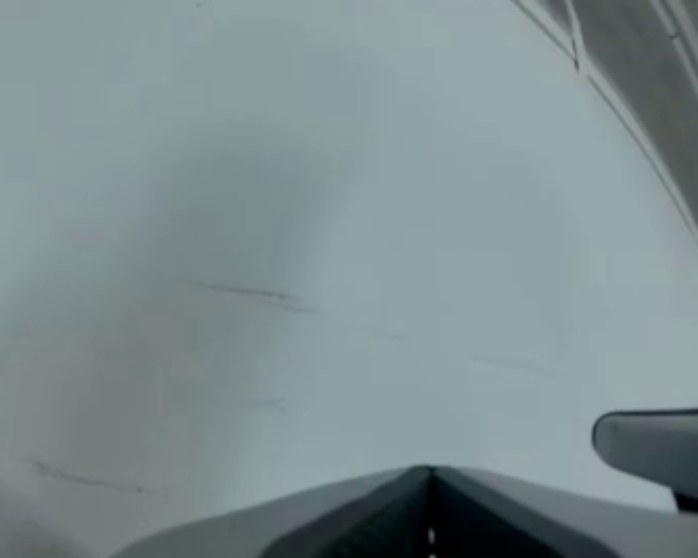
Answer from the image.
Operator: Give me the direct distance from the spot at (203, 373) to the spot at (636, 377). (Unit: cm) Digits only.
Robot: 87.1
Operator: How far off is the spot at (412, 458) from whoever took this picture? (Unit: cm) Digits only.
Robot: 29.9
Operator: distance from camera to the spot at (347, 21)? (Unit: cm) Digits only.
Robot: 38.5
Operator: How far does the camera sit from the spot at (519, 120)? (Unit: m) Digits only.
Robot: 0.510
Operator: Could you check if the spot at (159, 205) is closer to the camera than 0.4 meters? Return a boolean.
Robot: true
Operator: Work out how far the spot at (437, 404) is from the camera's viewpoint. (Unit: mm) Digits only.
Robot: 324
